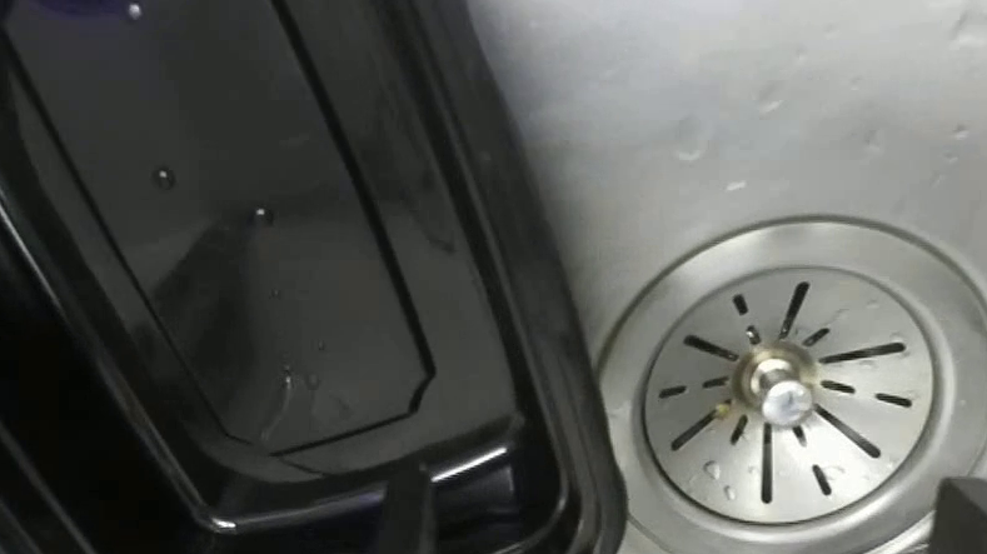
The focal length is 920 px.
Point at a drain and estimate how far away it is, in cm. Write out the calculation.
Pixel: (788, 379)
Opposite edges: (649, 446), (928, 346)
Apparent span = √((928 − 649)² + (446 − 346)²) = 296 px
Real span ≈ 7.9 cm
Depth = focal length × real span ÷ apparent span = 920 × 7.9 ÷ 296 = 24.6 cm
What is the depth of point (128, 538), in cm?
24.2
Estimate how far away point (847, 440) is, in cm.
26.0
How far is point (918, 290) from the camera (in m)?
0.239
